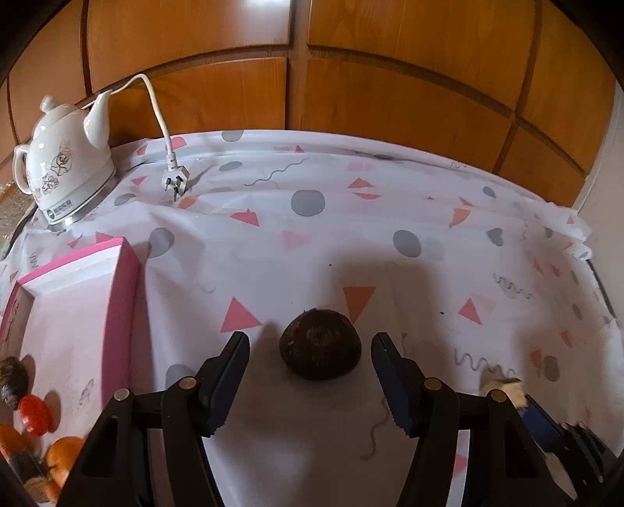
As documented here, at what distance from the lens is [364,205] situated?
0.222 metres

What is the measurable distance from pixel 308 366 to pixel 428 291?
0.122 meters

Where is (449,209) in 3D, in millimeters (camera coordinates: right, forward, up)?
(149, 217, 66)

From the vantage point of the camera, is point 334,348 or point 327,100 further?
point 327,100

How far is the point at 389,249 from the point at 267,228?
10.8 centimetres

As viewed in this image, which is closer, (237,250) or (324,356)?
(324,356)

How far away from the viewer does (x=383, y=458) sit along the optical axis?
99 millimetres

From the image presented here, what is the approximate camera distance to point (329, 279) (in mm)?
178

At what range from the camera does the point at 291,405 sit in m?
0.117

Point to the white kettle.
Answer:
(66, 164)

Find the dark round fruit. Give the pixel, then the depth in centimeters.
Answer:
[320, 355], 11.9 centimeters

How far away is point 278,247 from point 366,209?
0.095 meters

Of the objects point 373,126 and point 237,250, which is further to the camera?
point 373,126

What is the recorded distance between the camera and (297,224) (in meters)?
0.209

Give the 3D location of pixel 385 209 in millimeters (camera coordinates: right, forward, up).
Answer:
(75, 224, 62)

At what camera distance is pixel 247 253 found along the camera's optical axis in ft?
0.604

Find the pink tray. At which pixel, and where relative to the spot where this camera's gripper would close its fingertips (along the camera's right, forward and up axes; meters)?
(117, 296), offset (-0.123, -0.014, 0.019)

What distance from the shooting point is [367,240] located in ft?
0.680

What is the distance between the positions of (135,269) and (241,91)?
28.3cm

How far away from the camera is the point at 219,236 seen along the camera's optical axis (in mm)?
189

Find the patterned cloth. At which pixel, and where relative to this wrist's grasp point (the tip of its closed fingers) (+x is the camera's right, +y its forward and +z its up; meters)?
(429,218), offset (0.128, 0.098, 0.091)
